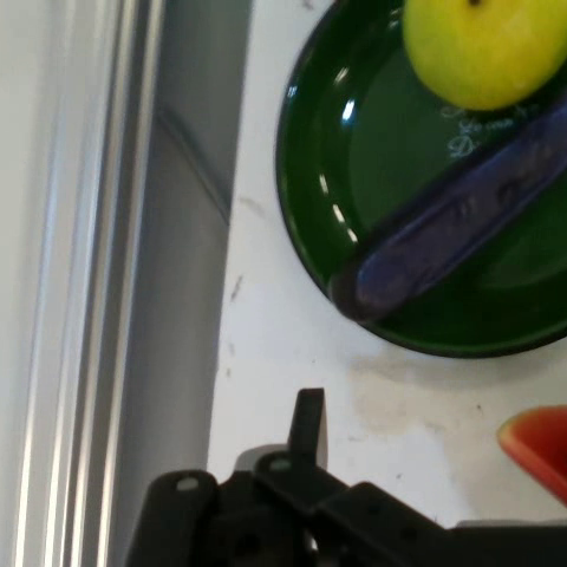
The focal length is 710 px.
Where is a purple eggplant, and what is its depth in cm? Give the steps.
Location: (484, 191)
Opposite edges: (485, 152), (528, 204)
Size in pixels = sqrt((528 - 485)^2 + (204 - 152)^2) = 67 px
Real size ≈ 3.4 cm
Depth = focal length * real size / size in pixels = 710 * 3.4 / 67 = 36.0 cm
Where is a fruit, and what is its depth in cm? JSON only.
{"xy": [482, 53], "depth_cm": 32.6}
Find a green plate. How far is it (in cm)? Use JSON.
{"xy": [364, 132], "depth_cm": 42.3}
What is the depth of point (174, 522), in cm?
11.0
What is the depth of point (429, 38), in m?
0.336
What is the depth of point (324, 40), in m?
0.404
